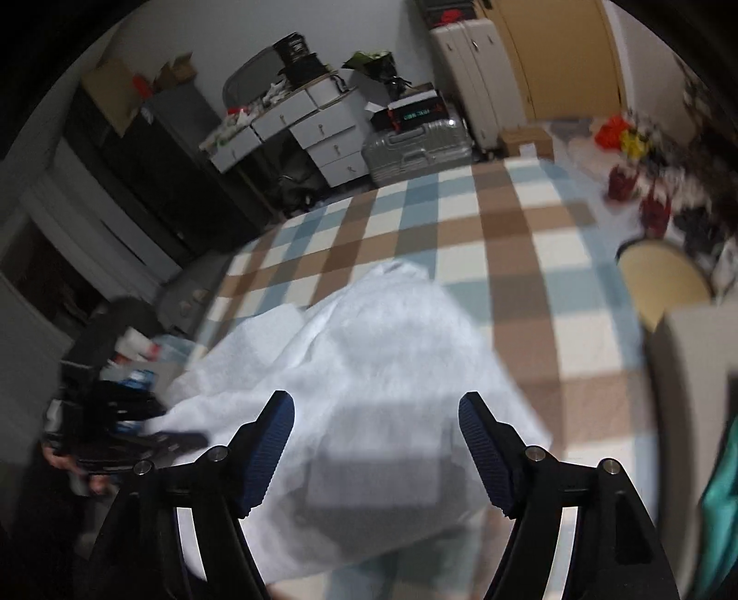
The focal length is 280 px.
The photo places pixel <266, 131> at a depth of 46.1 inches.
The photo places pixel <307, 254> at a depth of 19.0 inches.
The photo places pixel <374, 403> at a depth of 8.7 inches.
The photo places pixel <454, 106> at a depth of 39.1 inches.
